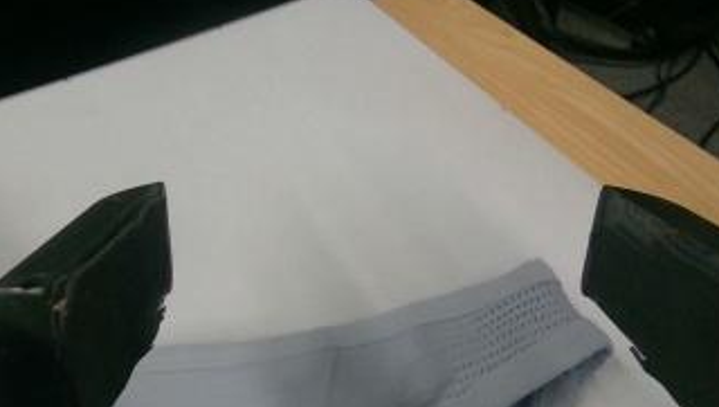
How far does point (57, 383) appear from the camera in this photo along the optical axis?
2.37 inches

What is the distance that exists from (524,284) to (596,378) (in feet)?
0.16

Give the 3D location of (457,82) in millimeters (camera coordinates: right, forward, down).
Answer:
(68, 345, -85)

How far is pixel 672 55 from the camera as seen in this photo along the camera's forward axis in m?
1.40

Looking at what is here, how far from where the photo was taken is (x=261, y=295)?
24.1 cm

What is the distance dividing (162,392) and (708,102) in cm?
150.8

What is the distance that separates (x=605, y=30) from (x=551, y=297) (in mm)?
1427

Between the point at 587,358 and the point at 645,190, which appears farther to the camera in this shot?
the point at 645,190

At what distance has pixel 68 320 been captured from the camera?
0.06 metres

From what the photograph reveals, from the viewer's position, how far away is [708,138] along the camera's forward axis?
1.21 meters

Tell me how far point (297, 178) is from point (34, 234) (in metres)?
0.15

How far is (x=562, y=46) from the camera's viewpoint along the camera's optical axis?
1378mm

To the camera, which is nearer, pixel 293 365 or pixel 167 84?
pixel 293 365

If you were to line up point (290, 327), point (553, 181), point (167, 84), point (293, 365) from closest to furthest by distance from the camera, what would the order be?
point (293, 365) → point (290, 327) → point (553, 181) → point (167, 84)

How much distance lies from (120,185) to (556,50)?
4.518 feet

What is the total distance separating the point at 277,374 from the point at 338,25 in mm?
297

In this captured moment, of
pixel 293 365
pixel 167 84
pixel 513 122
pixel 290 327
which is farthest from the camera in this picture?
pixel 167 84

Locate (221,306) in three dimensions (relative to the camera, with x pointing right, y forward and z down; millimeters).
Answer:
(-68, 237, 50)

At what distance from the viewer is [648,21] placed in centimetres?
130.6

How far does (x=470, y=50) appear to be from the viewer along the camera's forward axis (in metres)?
0.40

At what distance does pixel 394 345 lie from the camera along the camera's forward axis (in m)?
0.19

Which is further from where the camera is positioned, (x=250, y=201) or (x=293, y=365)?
(x=250, y=201)

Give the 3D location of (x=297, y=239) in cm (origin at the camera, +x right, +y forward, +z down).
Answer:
(-3.4, 26.2, 1.9)
